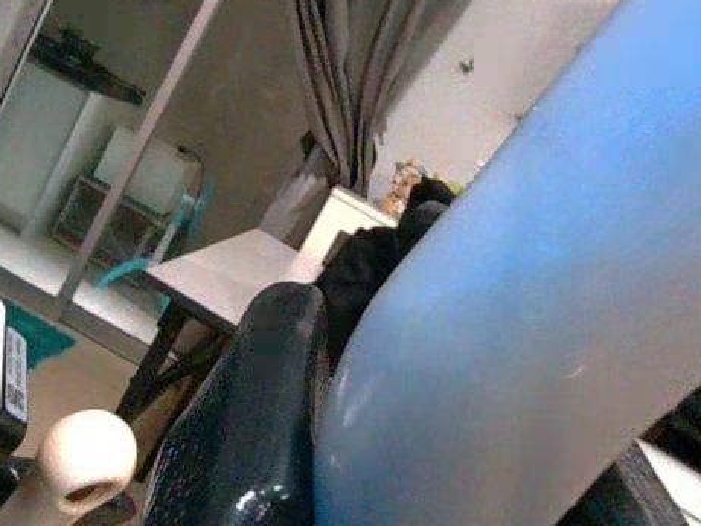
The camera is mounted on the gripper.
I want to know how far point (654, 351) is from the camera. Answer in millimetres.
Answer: Looks like 72 mm.
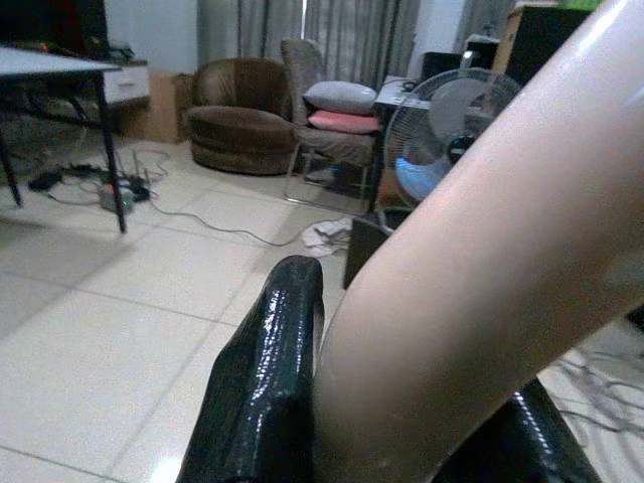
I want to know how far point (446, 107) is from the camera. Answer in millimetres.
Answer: Looks like 1061 mm.
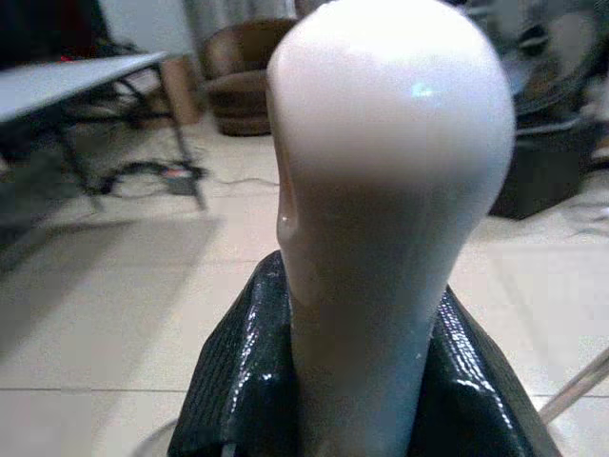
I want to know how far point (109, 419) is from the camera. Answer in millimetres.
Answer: Looks like 873 mm.
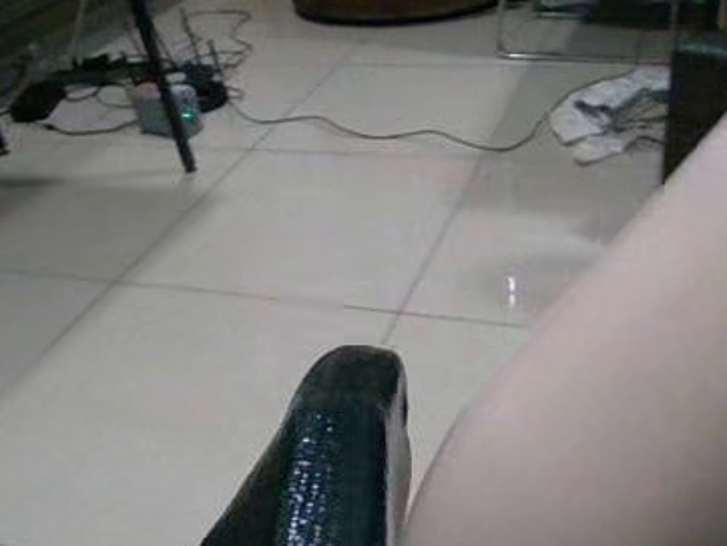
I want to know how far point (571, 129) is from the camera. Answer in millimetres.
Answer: Looks like 1484 mm.
